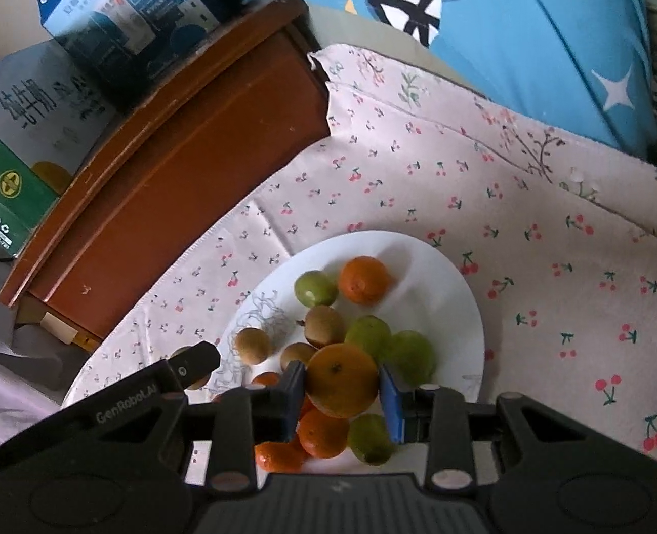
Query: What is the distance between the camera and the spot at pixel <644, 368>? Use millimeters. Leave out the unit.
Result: 135
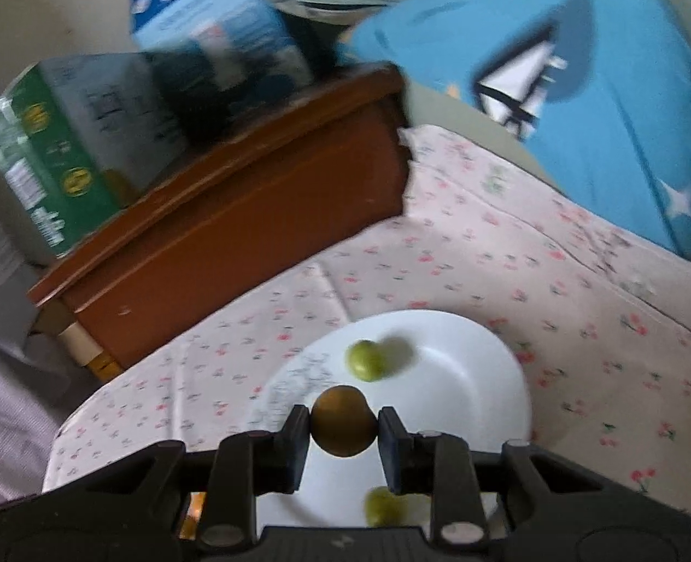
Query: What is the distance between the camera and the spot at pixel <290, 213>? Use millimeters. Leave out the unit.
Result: 441
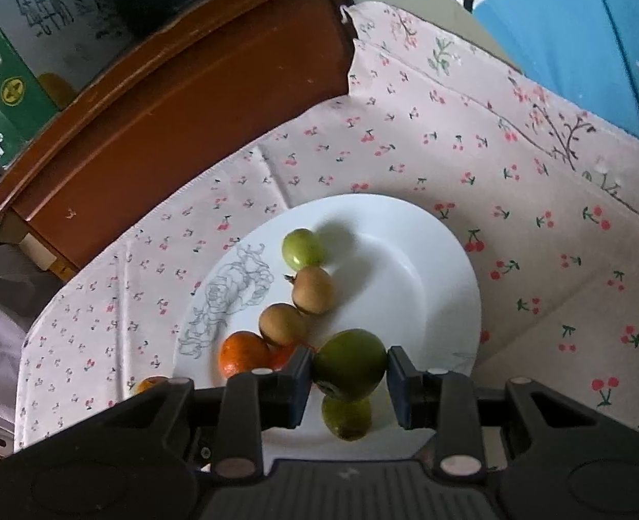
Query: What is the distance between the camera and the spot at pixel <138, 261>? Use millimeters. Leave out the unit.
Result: 382
